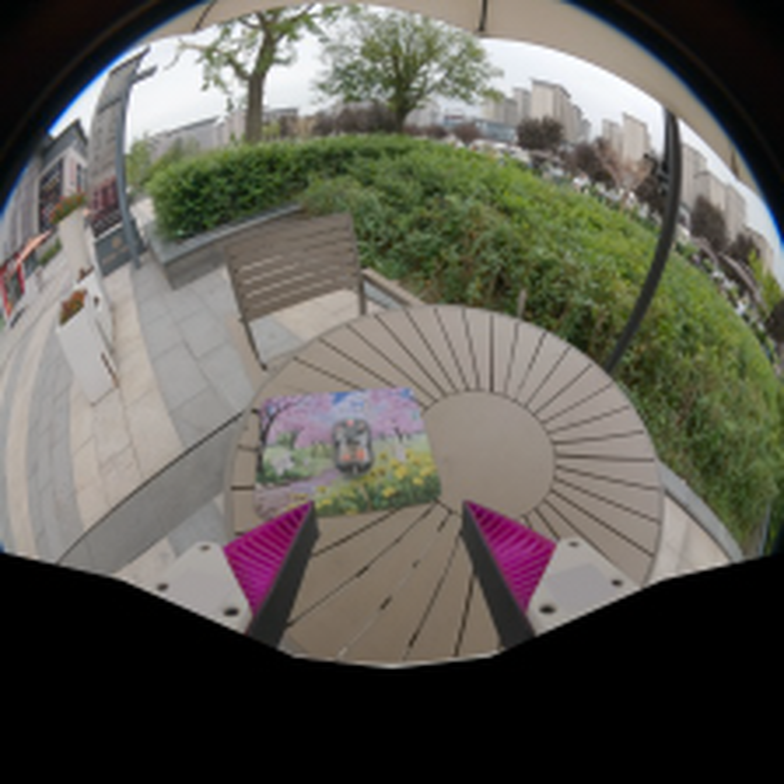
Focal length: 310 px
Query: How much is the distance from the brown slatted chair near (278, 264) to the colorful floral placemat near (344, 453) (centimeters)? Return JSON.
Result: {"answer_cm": 81.4}
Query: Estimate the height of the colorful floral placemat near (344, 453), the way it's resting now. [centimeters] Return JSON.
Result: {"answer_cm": 2.5}
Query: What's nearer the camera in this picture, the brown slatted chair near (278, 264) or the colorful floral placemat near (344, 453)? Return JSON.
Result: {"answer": "colorful floral placemat"}
